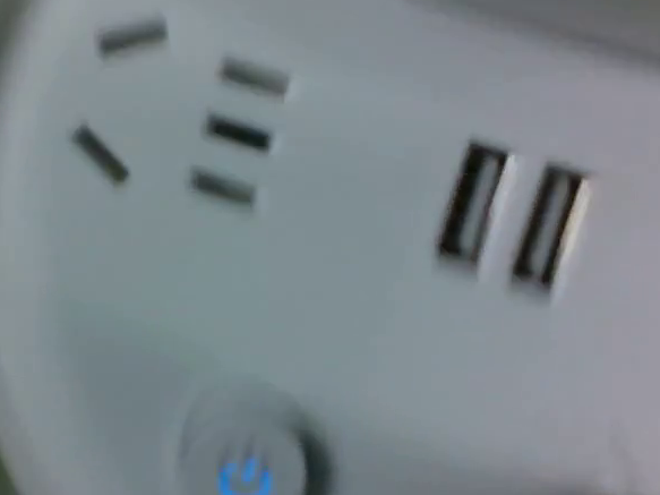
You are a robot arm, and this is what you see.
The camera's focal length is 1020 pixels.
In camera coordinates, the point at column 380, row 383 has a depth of 11.9 centimeters.
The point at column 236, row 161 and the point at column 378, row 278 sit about 2.1 centimeters from each other.
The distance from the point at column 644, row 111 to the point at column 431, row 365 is 3.6 centimeters.
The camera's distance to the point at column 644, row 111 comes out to 11.7 centimeters.
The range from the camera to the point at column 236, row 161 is 11.6 centimeters.
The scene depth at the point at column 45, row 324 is 11.8 centimeters.
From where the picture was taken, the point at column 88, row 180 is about 11.6 centimeters away.
